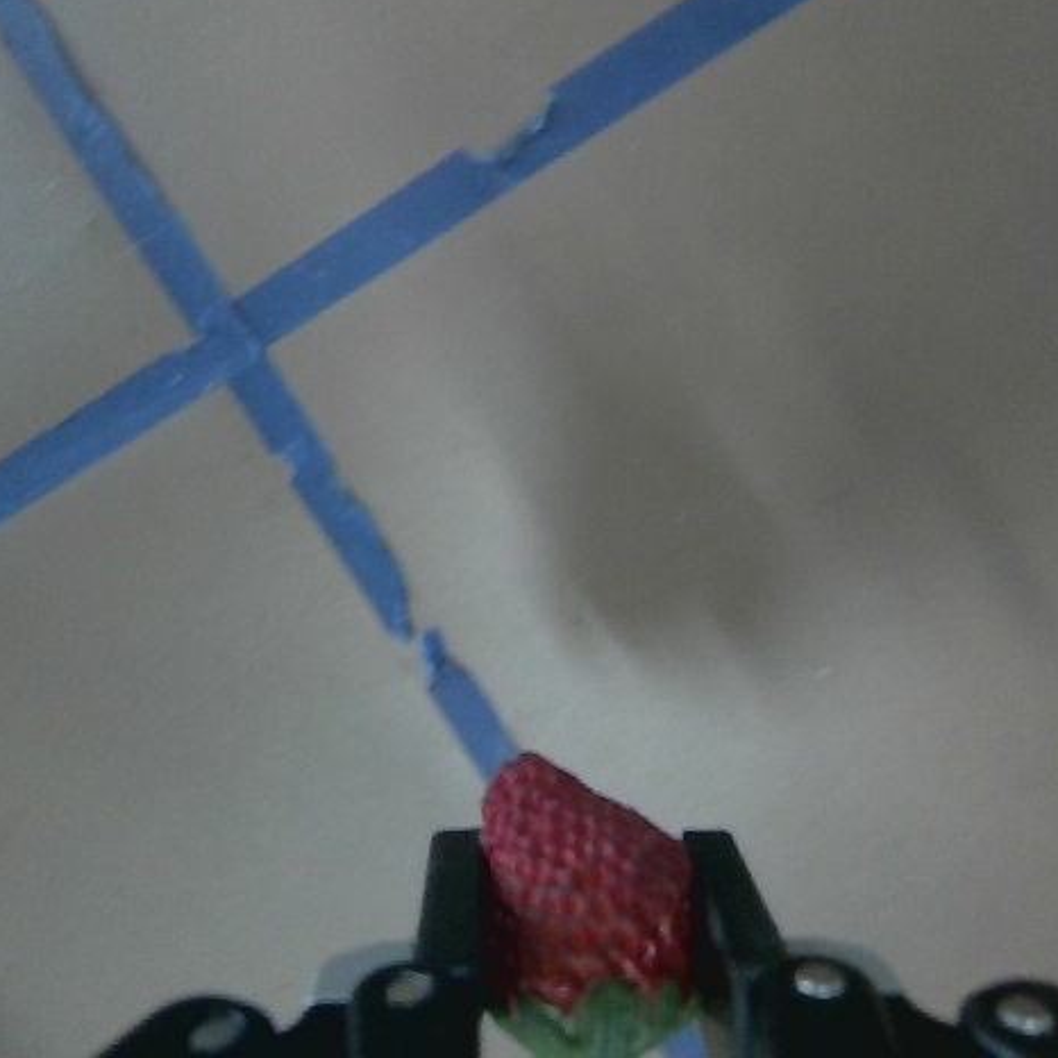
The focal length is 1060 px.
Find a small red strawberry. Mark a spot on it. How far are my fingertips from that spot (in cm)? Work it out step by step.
Where the fingertips would meet: pixel (582, 896), depth ≈ 16.0 cm
Small red strawberry: pixel (593, 882), depth ≈ 13.0 cm
Ahead = object depth - fingertip depth = 13.0 - 16.0 = -3.0 cm
Right of the fingertips ≈ -0.1 cm
Down from the fingertips ≈ -1.3 cm
Straight-line distance = √(ahead² + right² + down²) = √((-3.0)² + (-0.1)² + (-1.3)²) = 3.3 cm
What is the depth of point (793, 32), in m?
0.161
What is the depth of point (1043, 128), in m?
0.159
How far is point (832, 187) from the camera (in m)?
0.166
